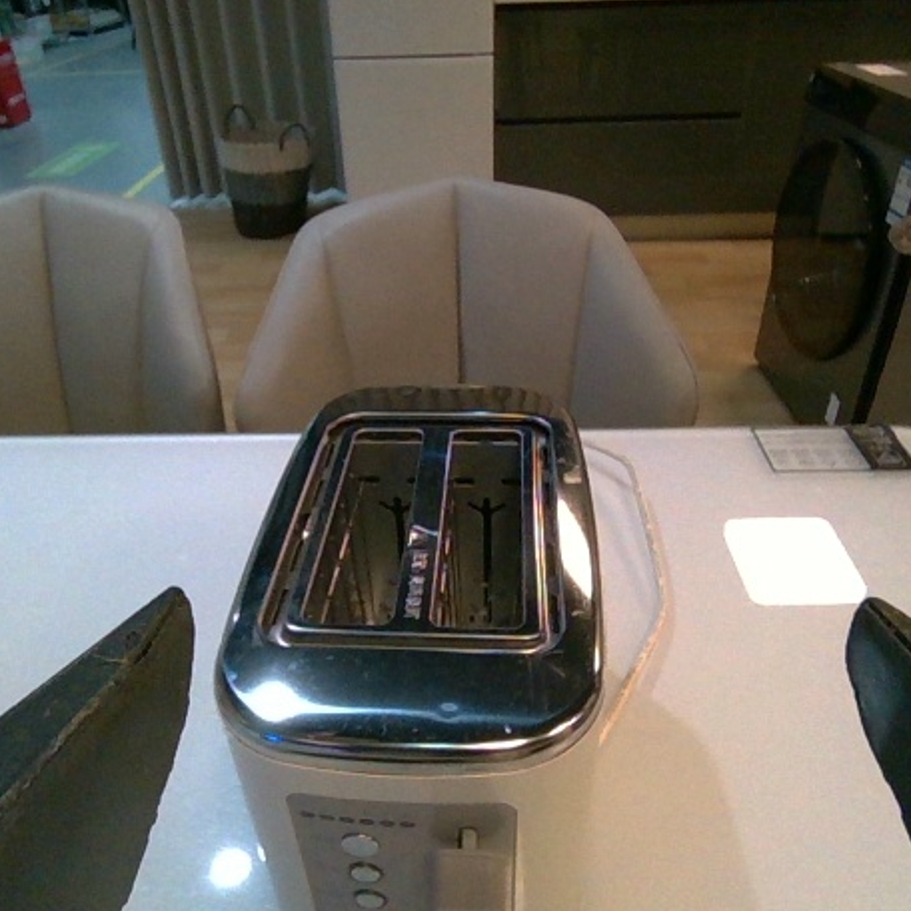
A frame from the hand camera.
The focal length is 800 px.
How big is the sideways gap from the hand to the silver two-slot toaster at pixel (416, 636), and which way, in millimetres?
About 23 mm left, I think.
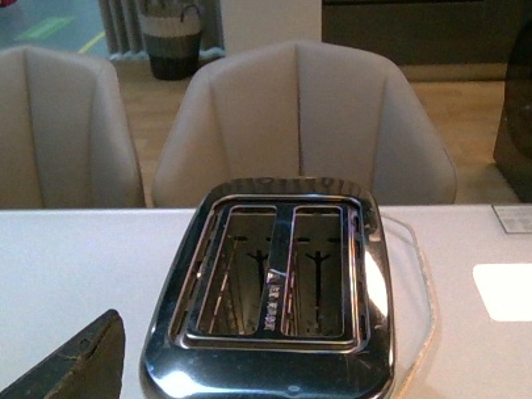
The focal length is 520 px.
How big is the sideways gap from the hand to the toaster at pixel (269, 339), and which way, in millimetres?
About 24 mm left, I think.
